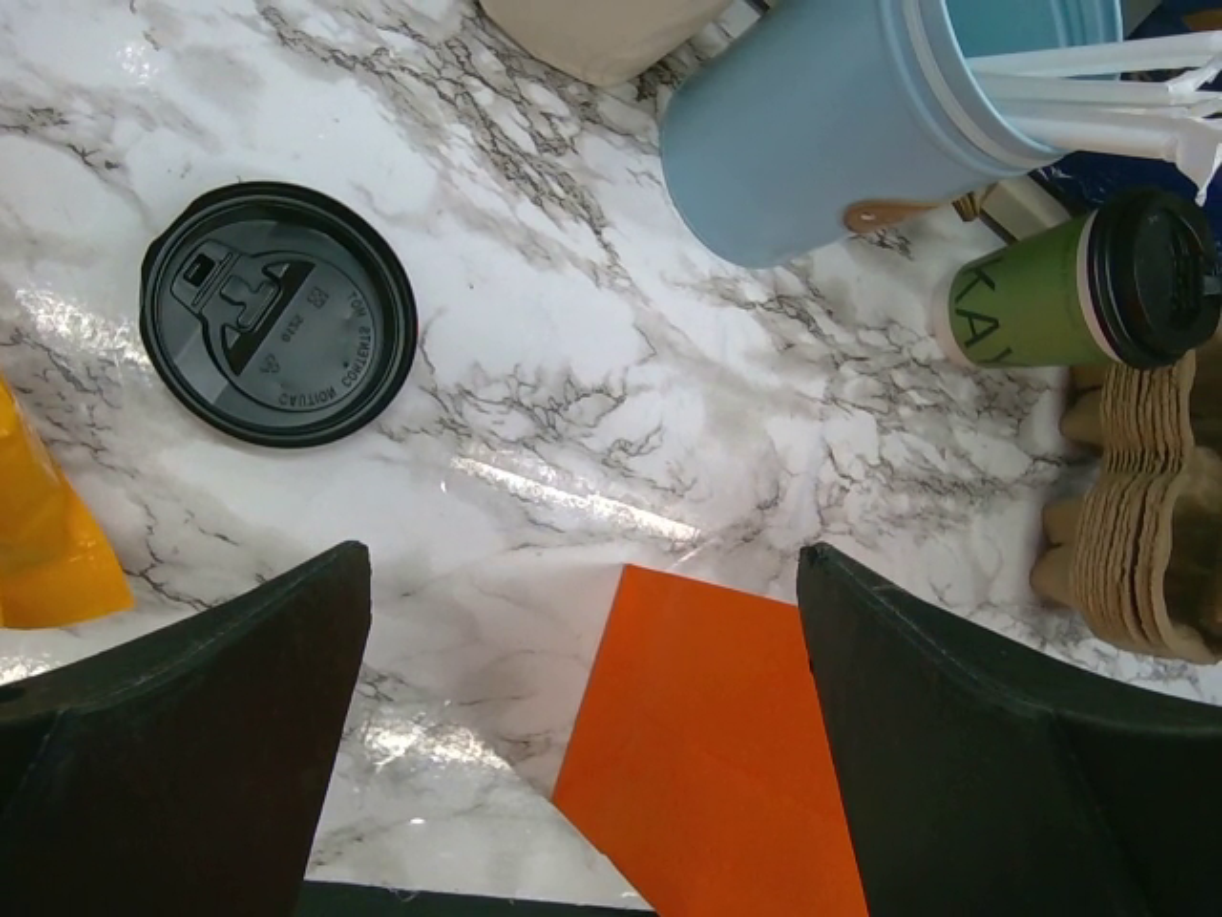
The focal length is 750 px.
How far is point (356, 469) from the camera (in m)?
0.29
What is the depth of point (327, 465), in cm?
28.7
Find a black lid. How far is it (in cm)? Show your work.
Pixel: (277, 306)
Endpoints: (188, 406), (368, 226)
Apparent size = √((368 − 188)² + (406 − 226)²) = 255 px
Actual size ≈ 9.0 cm
Distance = focal length × actual size / apparent size = 750 × 9.0 / 255 = 26.5 cm
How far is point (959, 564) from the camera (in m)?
0.46
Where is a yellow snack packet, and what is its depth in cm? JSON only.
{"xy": [62, 574], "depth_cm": 22.1}
